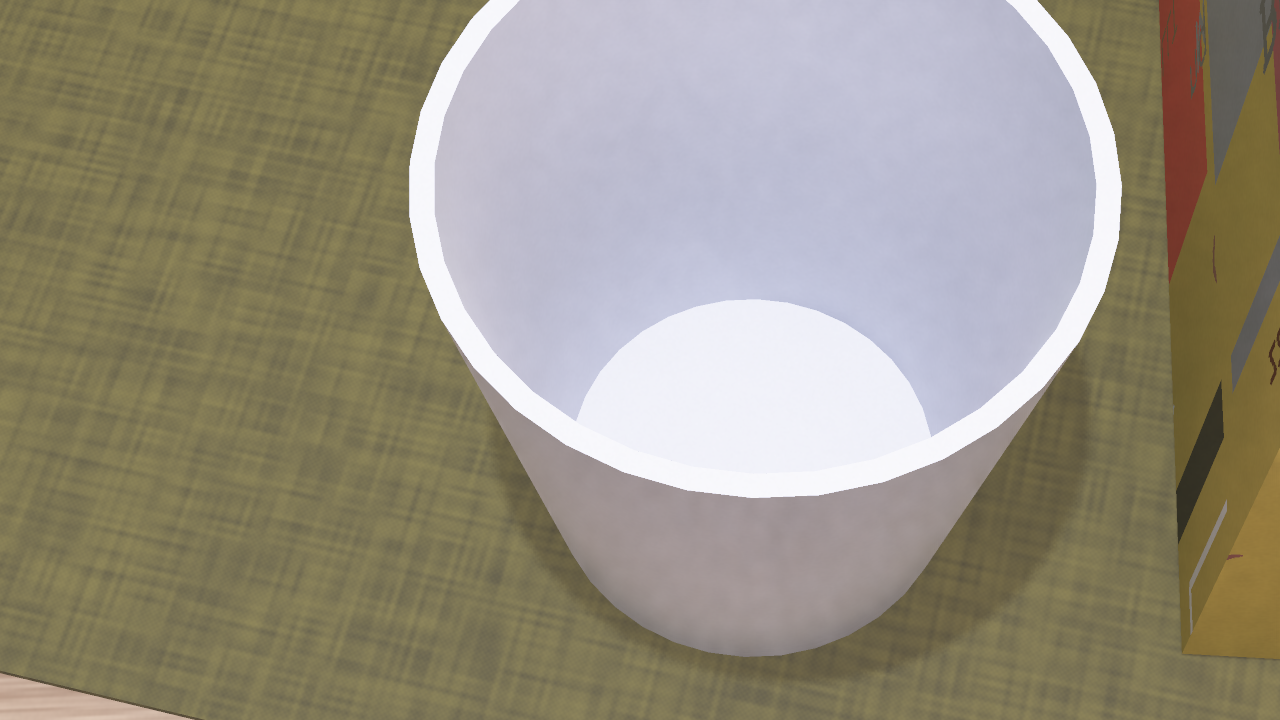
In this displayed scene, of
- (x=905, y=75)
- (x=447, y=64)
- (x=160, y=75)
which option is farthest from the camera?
(x=160, y=75)

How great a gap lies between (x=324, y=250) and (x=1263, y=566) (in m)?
0.15

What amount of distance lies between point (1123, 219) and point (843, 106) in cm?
6.9

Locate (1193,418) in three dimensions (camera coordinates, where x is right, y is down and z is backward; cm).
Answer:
(7.9, 0.8, -35.6)

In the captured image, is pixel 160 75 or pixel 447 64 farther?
pixel 160 75

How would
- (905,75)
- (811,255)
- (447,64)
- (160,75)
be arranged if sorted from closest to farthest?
(447,64)
(905,75)
(811,255)
(160,75)

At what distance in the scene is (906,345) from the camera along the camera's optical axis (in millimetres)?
369

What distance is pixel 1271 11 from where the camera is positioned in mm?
314

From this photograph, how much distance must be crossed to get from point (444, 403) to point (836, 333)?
0.06 meters

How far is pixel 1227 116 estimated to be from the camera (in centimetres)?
34.1

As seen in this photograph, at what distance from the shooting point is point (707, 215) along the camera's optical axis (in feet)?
1.19

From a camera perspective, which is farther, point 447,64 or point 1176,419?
point 1176,419

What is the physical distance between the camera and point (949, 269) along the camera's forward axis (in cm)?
34.9

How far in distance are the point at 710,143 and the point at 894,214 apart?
28mm

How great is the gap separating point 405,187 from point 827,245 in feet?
0.24

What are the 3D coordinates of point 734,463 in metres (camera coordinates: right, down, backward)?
(0.014, 0.015, -0.368)

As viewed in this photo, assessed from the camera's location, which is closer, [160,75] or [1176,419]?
[1176,419]

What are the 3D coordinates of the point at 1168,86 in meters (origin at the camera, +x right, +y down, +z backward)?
(0.084, -0.043, -0.394)

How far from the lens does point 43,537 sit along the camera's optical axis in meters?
0.37

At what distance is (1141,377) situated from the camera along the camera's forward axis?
37.7cm

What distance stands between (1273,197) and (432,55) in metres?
0.15

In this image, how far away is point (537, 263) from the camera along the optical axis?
1.126 feet

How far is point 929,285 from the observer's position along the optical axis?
35.6cm
